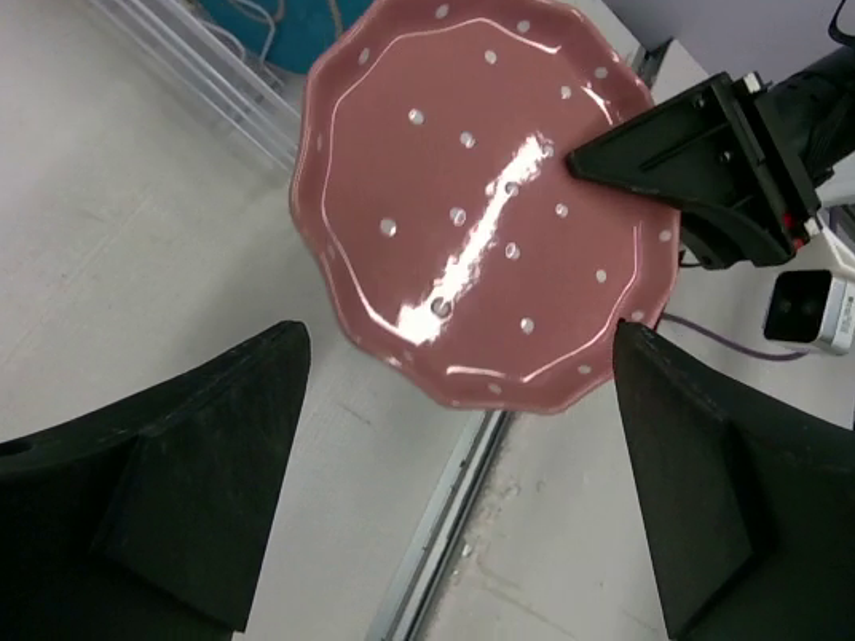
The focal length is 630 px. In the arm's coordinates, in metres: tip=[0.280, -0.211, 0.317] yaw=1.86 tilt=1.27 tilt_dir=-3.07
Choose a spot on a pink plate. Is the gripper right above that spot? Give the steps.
Pink plate: at (484, 270)
Spot straight below the gripper: (203, 420)
Gap right in the image ≈ 0.068 m
Gap up in the image ≈ 0.052 m
Image right, in the arm's axes = (cos(yaw), sin(yaw)) = (cos(1.86), sin(1.86)) = (-0.285, 0.958)
Image up, in the arm's axes = (-sin(yaw), cos(yaw)) = (-0.958, -0.285)
Move = gap right · image right + gap up · image up = 0.068 · (-0.285, 0.958) + 0.052 · (-0.958, -0.285) = (-0.069, 0.050) m
New position = tip + move = (0.280, -0.211) + (-0.069, 0.050) = (0.211, -0.161) m
Length of the move = √((-0.069)² + 0.050²) = 0.085 m
Lined up (within 0.02 m)? 0.085 ≥ 0.02, so no
